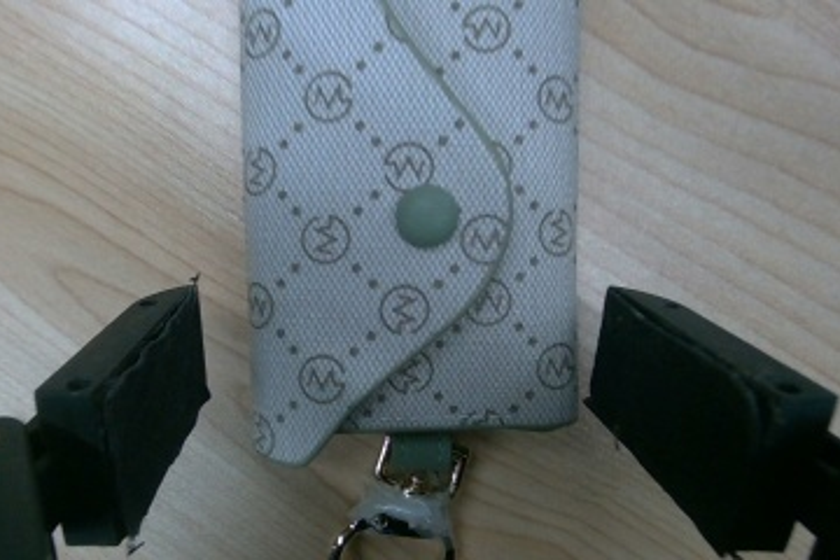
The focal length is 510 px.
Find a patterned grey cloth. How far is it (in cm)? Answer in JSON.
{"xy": [407, 94], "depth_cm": 8.5}
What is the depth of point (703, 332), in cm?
7.1
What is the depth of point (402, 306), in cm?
8.8
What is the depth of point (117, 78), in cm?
11.2
